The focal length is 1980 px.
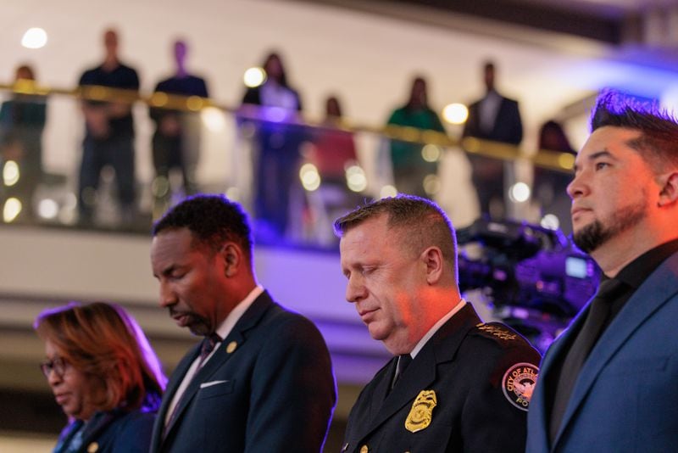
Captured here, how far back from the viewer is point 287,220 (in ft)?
46.4

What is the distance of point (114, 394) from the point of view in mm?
6042

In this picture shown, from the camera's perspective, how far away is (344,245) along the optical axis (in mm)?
4668

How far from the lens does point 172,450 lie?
5402 millimetres

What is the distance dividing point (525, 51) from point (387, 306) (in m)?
19.6

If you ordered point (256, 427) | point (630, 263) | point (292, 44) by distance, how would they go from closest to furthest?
point (630, 263) < point (256, 427) < point (292, 44)

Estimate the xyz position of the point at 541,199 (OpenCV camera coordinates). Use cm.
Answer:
(146, -19, 1426)

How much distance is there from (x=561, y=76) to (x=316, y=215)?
1115 centimetres

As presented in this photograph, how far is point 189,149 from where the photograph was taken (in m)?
14.0

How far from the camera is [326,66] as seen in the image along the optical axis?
24807 mm

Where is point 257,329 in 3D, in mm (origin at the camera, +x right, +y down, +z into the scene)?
(-227, 286, 5497)

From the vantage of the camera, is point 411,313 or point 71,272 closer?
point 411,313

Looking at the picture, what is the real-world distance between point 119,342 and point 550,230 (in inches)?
62.9

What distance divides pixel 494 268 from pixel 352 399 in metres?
9.42

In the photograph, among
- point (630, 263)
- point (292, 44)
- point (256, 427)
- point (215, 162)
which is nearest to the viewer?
point (630, 263)

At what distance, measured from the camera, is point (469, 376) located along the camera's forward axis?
422 cm

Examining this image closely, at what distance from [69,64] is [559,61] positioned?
6304mm

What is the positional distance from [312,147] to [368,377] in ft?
7.87

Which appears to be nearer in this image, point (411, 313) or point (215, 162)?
point (411, 313)

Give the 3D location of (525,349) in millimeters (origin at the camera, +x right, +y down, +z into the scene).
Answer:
(405, 266, 4312)

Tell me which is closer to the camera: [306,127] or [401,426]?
[401,426]

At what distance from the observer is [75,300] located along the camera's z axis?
561 inches

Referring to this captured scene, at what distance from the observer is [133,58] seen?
2263 cm
